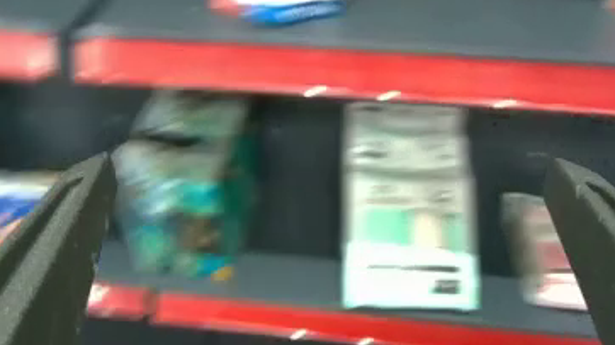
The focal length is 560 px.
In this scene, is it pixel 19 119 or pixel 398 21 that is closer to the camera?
pixel 398 21

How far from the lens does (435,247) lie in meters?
0.776

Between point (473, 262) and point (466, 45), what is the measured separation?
36.5 cm

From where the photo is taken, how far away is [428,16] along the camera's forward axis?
1.823 ft

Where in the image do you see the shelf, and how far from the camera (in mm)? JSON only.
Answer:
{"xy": [462, 79], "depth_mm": 502}

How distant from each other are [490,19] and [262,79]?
0.226 meters

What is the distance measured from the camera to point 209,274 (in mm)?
805

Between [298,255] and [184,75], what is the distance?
1.310 ft

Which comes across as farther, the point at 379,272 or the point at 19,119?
the point at 19,119

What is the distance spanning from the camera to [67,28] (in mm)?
531

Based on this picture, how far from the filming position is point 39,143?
100.6 centimetres

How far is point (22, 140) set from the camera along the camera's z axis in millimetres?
1007

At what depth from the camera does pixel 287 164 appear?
0.981 m

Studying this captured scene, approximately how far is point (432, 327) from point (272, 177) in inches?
14.96

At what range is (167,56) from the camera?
1.728 ft

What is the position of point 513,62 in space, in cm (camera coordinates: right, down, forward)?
(17.7, -9.4, 49.2)

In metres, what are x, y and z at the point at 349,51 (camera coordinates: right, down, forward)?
(0.036, -0.107, 0.506)

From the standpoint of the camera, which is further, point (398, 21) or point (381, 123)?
point (381, 123)
